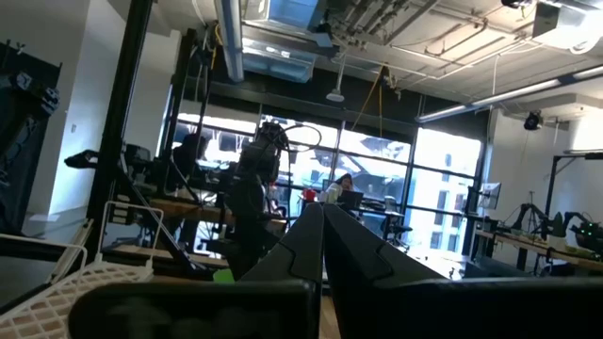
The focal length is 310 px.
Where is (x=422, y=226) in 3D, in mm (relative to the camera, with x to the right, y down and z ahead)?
(1927, 913, 4795)

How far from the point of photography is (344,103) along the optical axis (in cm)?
481.1

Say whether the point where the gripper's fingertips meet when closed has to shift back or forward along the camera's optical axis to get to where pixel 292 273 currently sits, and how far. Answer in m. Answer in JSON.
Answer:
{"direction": "back", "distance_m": 0.048}

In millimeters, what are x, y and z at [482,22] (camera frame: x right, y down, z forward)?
(1856, -1476, 3078)

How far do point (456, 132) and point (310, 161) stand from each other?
2.405 meters

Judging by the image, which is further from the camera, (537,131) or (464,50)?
(537,131)

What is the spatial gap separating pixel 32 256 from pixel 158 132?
3.345 meters

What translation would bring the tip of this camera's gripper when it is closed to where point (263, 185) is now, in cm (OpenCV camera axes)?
(-7.7, 1.3, 46.4)

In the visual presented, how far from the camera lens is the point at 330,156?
4752 millimetres

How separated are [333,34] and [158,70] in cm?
218.5

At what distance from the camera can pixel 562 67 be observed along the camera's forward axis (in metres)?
3.494

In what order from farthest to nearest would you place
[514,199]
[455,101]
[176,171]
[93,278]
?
[455,101] → [514,199] → [176,171] → [93,278]

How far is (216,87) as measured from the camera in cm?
462.6

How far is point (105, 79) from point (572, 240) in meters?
5.331

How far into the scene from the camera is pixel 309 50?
151.53 inches

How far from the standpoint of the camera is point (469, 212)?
4482 millimetres

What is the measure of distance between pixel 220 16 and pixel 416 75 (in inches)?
108.28

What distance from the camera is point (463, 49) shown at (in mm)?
3567

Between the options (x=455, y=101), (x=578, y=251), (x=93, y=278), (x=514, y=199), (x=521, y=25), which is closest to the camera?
(x=93, y=278)

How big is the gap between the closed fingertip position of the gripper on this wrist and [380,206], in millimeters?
4716

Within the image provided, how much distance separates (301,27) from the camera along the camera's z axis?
3.443m

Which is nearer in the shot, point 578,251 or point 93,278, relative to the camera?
point 93,278

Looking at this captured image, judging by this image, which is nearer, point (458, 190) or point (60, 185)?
point (60, 185)

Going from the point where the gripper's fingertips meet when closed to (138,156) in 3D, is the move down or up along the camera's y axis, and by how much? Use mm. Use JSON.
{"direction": "up", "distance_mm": 92}

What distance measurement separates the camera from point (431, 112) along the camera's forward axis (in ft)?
16.037

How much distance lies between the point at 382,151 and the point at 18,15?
477.2 centimetres

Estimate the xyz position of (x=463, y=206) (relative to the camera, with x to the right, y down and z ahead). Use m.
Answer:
(2.519, 0.594, 4.704)
